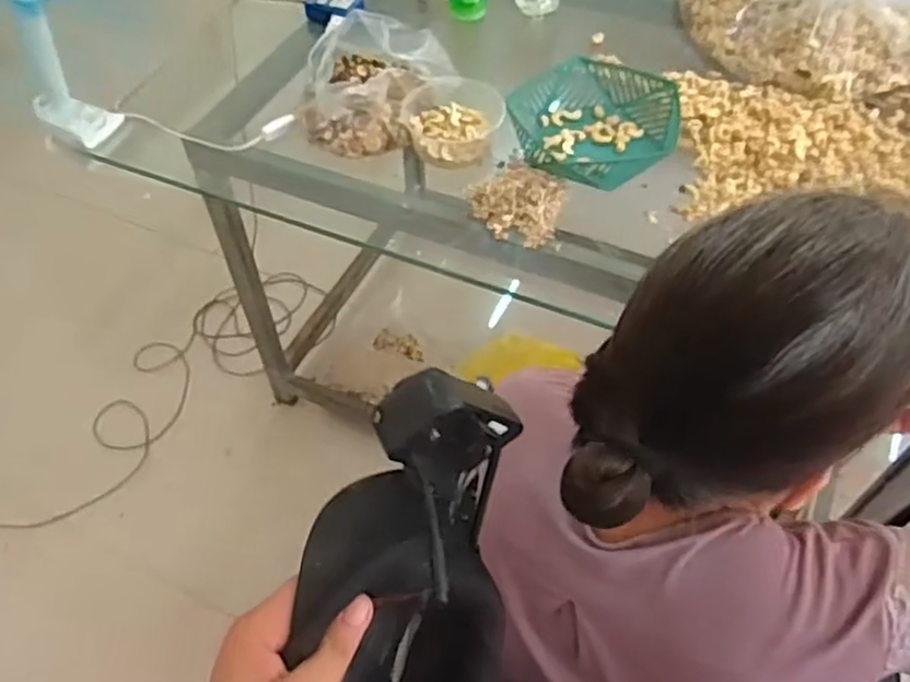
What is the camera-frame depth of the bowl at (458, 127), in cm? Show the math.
Edges: (399, 118), (505, 118)
Real size across the view ≈ 15.3 cm
Apparent size = 505 - 399 = 106 px
Focal length ≈ 740 px
Depth = focal length · real size / apparent size = 740 · 15.3 / 106 = 106.8 cm
